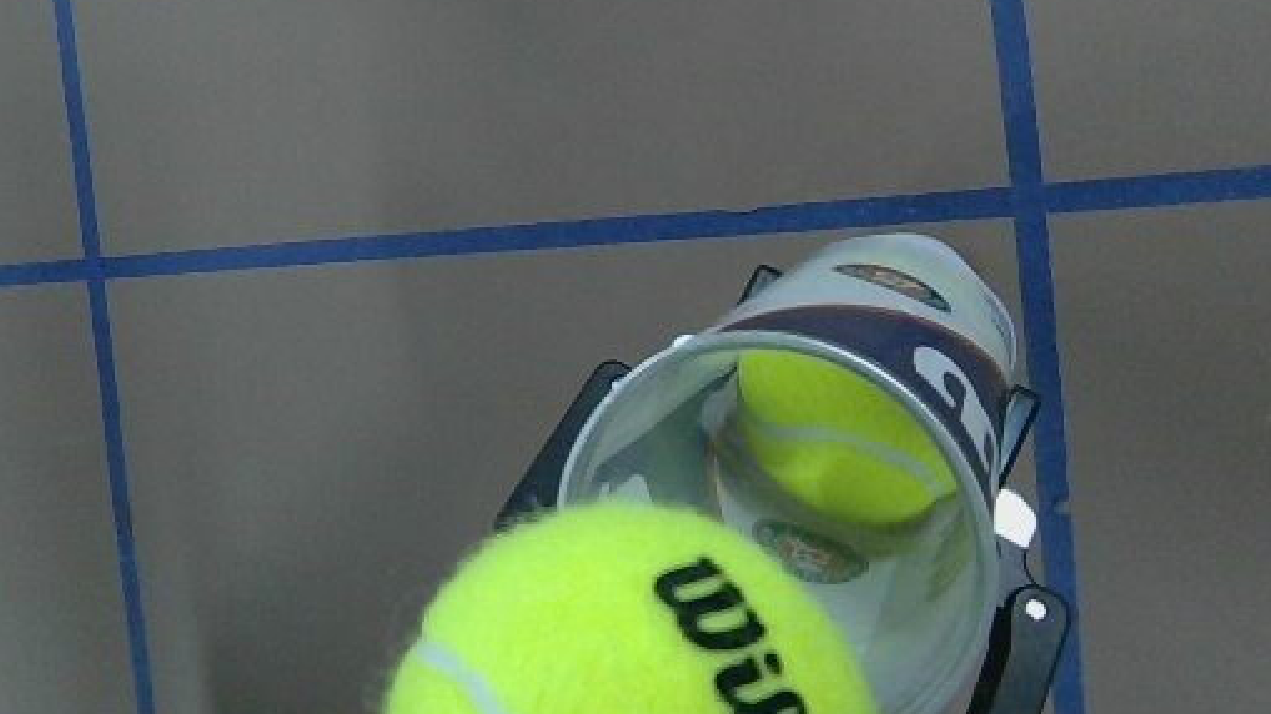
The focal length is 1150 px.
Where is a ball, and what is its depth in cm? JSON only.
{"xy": [623, 652], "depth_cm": 12.9}
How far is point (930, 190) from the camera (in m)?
0.393
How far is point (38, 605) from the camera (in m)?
0.569
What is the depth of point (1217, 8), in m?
0.356
